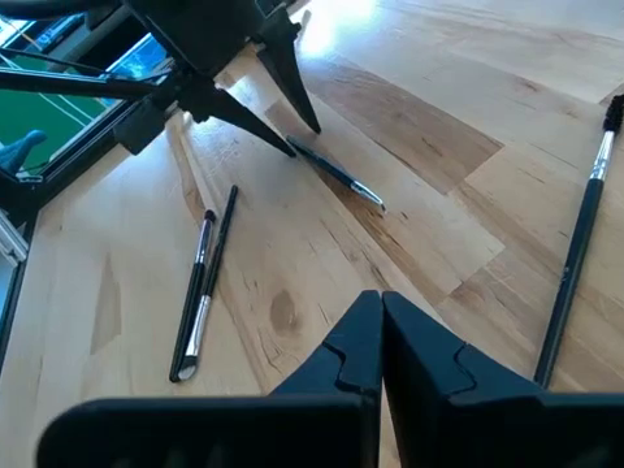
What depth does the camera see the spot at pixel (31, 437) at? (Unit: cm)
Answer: ~29.7 centimeters
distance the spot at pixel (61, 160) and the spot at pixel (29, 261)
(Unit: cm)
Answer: ~17.2 centimeters
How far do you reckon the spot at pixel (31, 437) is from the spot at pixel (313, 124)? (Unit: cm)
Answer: ~29.3 centimeters
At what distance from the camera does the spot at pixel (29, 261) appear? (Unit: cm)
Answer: ~49.6 centimeters
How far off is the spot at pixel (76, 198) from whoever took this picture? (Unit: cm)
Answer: ~54.3 centimeters
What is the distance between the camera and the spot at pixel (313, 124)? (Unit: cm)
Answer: ~32.4 centimeters
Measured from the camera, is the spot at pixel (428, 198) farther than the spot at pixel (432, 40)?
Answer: no
